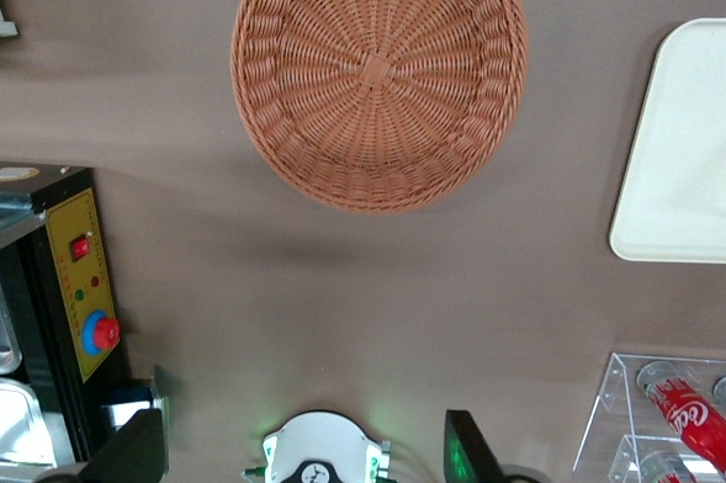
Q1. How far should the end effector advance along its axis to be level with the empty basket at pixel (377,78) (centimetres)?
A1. 38.9

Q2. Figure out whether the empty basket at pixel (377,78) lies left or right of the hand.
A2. right

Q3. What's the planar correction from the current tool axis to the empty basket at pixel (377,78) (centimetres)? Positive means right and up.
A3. 5.1, 19.1

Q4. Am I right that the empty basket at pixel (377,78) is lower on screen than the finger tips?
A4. no

